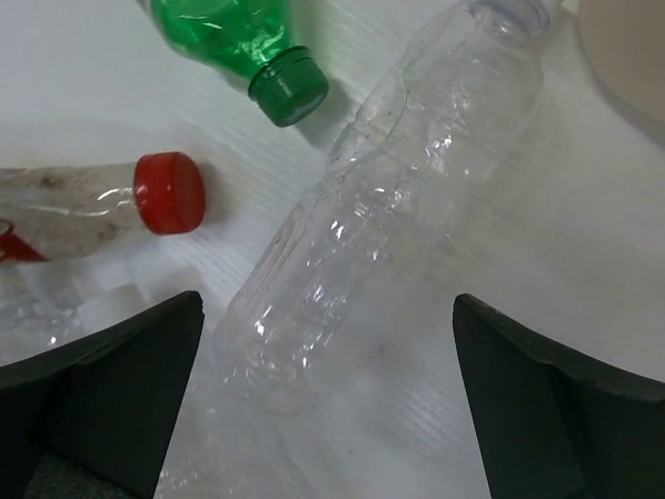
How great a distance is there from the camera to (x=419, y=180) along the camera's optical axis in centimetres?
20.8

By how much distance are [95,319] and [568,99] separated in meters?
0.24

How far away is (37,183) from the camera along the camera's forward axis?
197 millimetres

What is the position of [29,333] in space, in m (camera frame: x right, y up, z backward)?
(-0.164, -0.046, -0.238)

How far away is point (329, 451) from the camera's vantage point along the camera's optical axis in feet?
0.79

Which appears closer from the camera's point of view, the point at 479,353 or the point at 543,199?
the point at 479,353

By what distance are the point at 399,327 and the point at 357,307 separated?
24 millimetres

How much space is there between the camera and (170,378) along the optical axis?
126 mm

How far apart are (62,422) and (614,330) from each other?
217mm

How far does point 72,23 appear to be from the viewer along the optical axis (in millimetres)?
237

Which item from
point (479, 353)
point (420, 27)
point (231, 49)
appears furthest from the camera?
point (420, 27)

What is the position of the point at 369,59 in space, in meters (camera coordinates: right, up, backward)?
(0.018, 0.091, -0.206)

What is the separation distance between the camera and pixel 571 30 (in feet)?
0.61

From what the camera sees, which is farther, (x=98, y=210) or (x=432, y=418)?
(x=432, y=418)

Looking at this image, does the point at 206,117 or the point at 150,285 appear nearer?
the point at 206,117

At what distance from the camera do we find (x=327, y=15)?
208 millimetres

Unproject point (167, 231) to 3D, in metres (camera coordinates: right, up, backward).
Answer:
(-0.079, 0.009, -0.210)

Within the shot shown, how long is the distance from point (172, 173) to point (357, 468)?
0.593 feet

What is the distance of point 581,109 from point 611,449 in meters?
0.17

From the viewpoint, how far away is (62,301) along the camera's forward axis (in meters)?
0.26

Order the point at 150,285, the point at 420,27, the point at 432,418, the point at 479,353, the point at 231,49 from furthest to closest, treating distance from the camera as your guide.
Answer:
the point at 150,285 > the point at 432,418 > the point at 420,27 > the point at 231,49 > the point at 479,353

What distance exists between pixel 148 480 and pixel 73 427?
0.131 feet

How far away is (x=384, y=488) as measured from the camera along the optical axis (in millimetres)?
236
